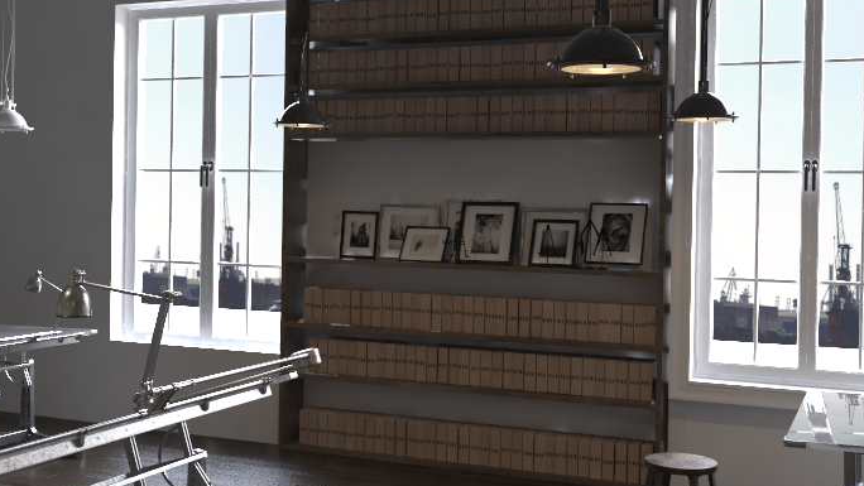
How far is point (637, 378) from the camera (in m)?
6.503
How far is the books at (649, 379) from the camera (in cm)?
650.4
